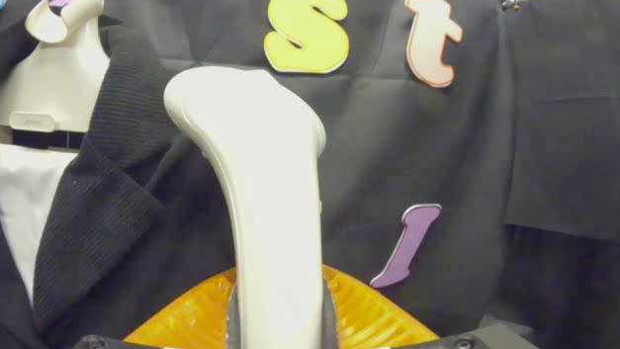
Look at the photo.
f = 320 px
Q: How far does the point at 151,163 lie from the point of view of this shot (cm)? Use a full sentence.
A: From the lens, the point at 151,163 is about 20.0 cm away.
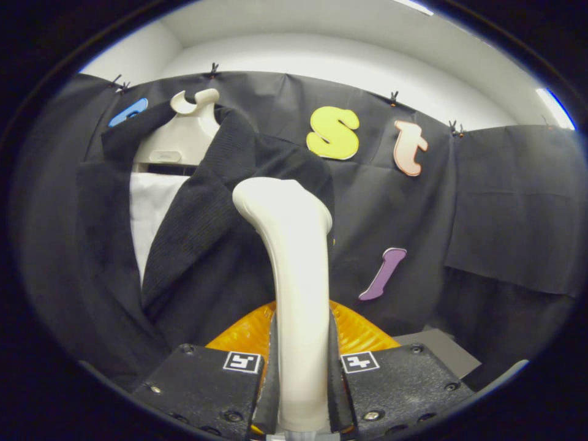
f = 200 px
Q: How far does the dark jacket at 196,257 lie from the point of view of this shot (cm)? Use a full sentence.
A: From the lens, the dark jacket at 196,257 is about 17.6 cm away.
